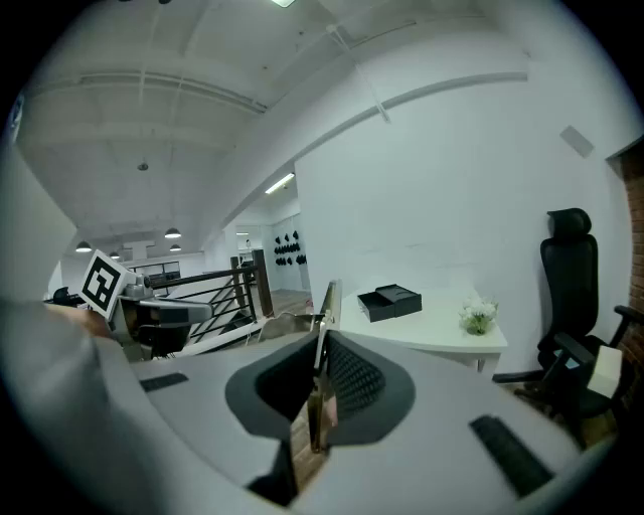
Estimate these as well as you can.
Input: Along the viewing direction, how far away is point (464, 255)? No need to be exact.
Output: The camera is 73cm from point (464, 255).
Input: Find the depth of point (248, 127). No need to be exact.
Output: It's 216cm away.
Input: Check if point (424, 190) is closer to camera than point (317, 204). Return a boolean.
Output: true
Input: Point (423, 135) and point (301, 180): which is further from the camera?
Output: The farther one is point (301, 180).
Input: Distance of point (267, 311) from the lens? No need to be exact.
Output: 243cm or so.
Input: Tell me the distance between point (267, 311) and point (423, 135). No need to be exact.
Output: Somewhere around 294cm.
